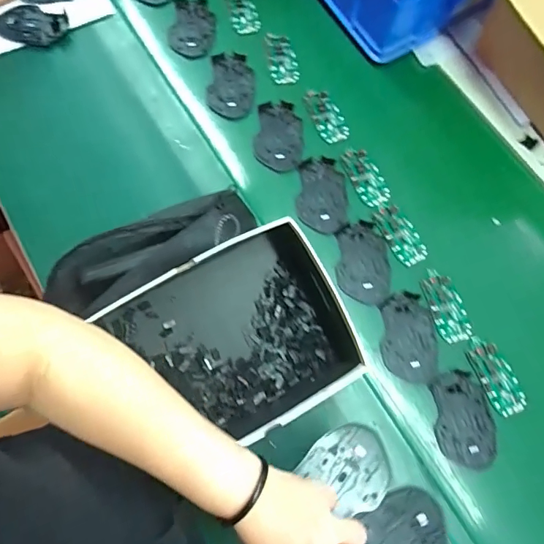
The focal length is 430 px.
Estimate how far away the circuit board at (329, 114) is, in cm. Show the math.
Opposite edges: (313, 90), (336, 143)
Real size ≈ 9.1 cm
Size in pixels = √((336 - 313)² + (143 - 90)²) = 58 px
Depth = focal length · real size / size in pixels = 430 · 9.1 / 58 = 67.5 cm
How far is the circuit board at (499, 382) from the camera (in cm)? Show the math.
Opposite edges: (475, 336), (515, 414)
Real size ≈ 11.3 cm
Size in pixels = √((515 - 475)² + (414 - 336)²) = 88 px
Depth = focal length · real size / size in pixels = 430 · 11.3 / 88 = 55.2 cm
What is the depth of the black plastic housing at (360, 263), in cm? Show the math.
Opposite edges: (363, 221), (363, 304)
Real size ≈ 11.6 cm
Size in pixels = 304 - 221 = 83 px
Depth = focal length · real size / size in pixels = 430 · 11.6 / 83 = 60.1 cm
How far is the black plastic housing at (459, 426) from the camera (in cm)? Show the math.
Opposite edges: (447, 371), (479, 470)
Real size ≈ 12.9 cm
Size in pixels = √((479 - 447)² + (470 - 371)²) = 104 px
Depth = focal length · real size / size in pixels = 430 · 12.9 / 104 = 53.3 cm
